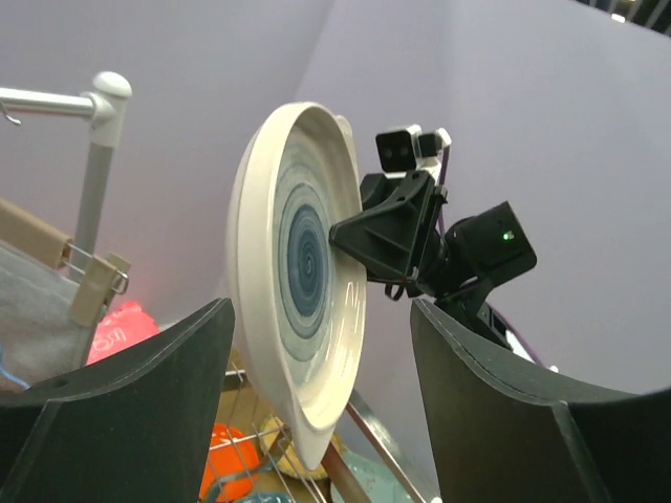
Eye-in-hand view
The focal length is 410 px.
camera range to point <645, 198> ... 0.631 metres
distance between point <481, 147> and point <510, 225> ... 0.388 metres
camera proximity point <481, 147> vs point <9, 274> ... Point <9, 274>
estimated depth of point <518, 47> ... 0.672 metres
